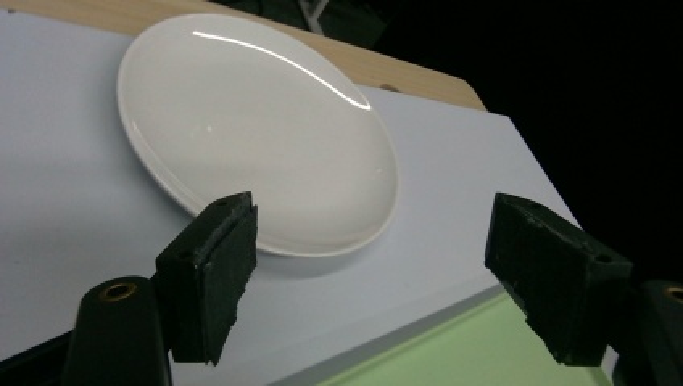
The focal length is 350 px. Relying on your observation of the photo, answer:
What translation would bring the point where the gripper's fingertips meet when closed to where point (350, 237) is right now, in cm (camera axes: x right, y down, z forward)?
(-0.4, 2.2, 12.4)

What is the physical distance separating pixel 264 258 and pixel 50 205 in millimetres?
107

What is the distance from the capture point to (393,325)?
9.18 inches

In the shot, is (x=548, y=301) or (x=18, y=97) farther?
(x=18, y=97)

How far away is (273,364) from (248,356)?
0.013 m

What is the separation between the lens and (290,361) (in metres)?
0.185

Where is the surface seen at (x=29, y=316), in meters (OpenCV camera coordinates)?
(-0.126, 0.050, 0.140)

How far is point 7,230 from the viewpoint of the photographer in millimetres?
150

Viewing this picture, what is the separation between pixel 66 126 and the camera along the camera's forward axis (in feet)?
0.607

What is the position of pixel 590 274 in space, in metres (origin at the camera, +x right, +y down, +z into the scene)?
(0.049, 0.016, 0.068)

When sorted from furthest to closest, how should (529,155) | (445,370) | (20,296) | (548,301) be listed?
(529,155), (445,370), (20,296), (548,301)

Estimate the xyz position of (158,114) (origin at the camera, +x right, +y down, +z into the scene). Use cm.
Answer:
(-11.4, -4.9, 21.6)

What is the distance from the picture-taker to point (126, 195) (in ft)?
0.605

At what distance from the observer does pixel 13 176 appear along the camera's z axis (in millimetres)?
161

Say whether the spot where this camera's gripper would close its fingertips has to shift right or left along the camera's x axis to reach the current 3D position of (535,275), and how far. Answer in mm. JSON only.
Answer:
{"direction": "right", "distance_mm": 37}

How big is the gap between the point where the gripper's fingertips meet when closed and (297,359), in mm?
115

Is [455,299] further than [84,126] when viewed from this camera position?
Yes

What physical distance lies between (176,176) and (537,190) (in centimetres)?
46.9

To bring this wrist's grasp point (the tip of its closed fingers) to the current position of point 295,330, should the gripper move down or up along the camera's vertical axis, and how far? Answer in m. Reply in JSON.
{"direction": "down", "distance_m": 0.070}

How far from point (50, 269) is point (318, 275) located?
13.5cm

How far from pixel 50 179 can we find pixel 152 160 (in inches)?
1.78

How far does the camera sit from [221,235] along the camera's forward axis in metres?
0.077

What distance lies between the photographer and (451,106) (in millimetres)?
471

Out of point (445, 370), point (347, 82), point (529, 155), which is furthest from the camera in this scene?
point (529, 155)

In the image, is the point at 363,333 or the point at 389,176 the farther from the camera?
the point at 389,176

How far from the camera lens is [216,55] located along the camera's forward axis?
0.264 m

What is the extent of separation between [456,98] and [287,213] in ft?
1.397
